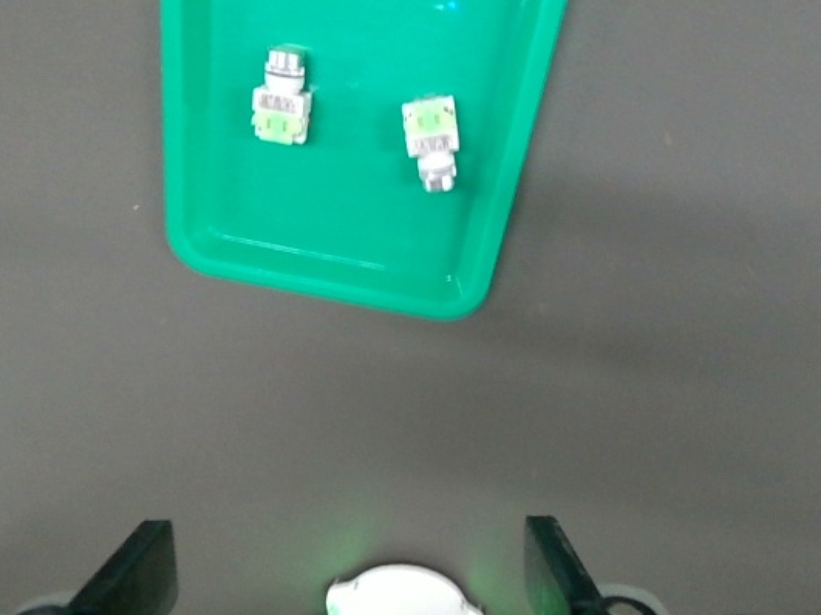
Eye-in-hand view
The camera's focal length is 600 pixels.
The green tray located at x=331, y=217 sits 14.7 inches from the gripper's fingertips.
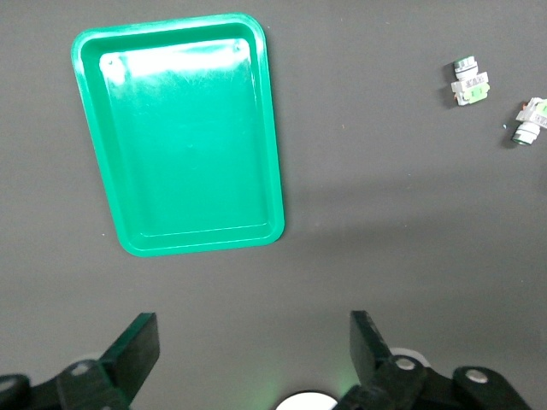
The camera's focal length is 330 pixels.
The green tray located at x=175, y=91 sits 16.8 inches from the gripper's fingertips.
